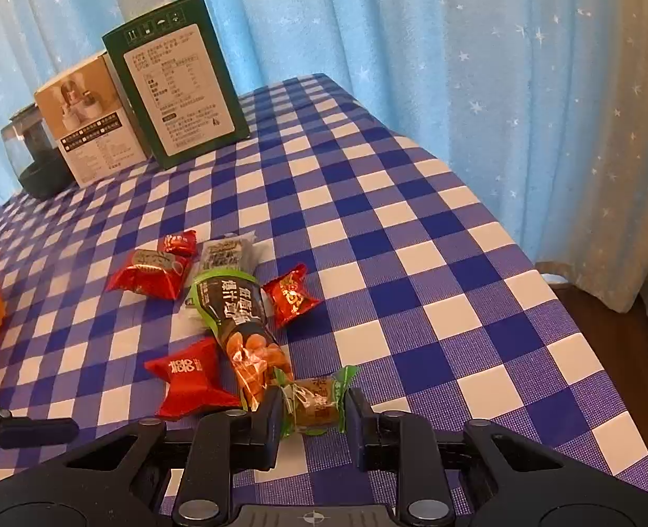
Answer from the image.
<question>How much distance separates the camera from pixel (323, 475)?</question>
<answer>169 millimeters</answer>
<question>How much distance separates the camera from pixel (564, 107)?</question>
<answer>703 millimeters</answer>
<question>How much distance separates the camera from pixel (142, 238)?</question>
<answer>364 millimeters</answer>
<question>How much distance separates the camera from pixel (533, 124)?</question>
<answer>719 millimeters</answer>
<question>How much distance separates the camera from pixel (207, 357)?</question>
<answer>221 millimeters</answer>
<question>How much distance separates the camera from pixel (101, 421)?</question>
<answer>215 millimeters</answer>
